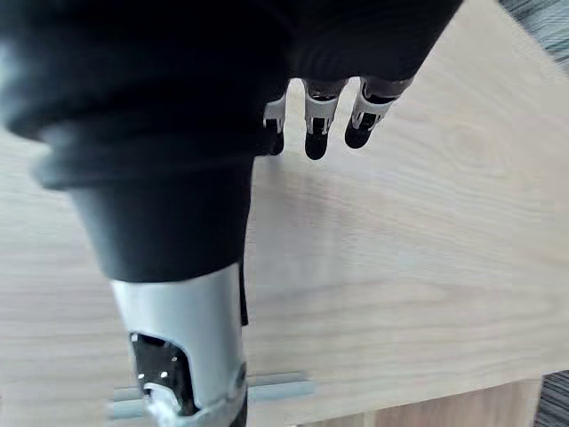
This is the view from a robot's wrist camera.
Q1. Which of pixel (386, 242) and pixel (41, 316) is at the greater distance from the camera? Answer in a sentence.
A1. It would be pixel (386, 242).

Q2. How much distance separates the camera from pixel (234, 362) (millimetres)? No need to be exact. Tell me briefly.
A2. 64 millimetres, roughly.

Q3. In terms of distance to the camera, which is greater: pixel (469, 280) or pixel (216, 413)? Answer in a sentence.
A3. Pixel (469, 280) is more distant.

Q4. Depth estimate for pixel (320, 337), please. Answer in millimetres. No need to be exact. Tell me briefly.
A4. Somewhere near 232 millimetres.

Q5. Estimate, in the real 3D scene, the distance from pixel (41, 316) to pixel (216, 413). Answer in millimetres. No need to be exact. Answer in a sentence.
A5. That's roughly 156 millimetres.

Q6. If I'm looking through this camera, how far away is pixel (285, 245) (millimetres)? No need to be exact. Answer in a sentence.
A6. Pixel (285, 245) sits about 218 millimetres away.

